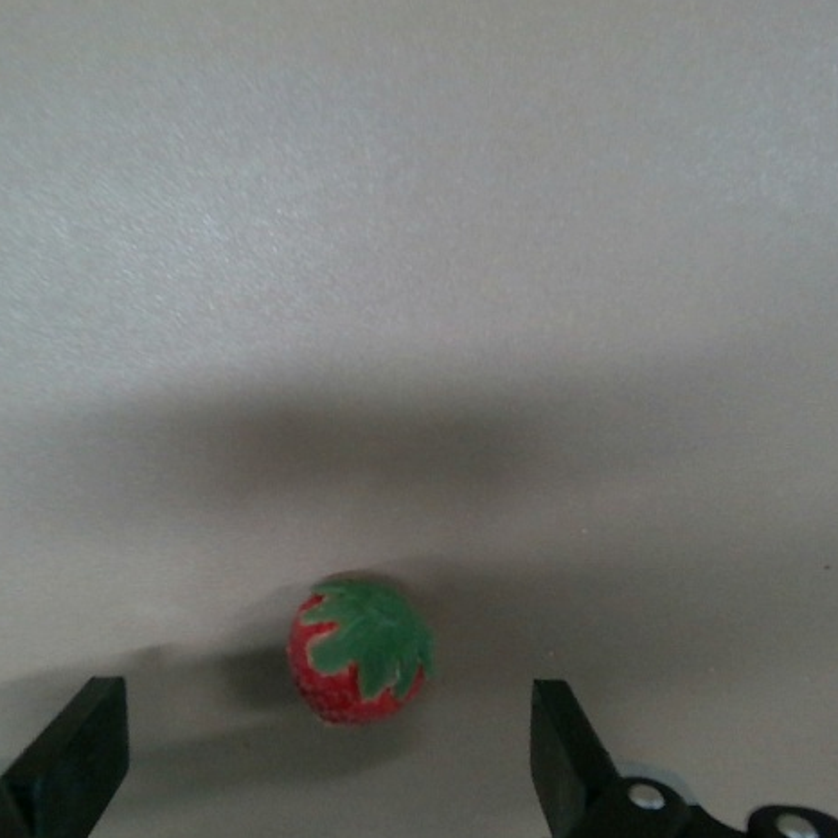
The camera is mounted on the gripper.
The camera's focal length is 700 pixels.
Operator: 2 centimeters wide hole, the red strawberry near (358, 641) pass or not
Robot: no
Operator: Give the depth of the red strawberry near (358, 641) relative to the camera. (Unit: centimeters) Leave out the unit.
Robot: 14.5
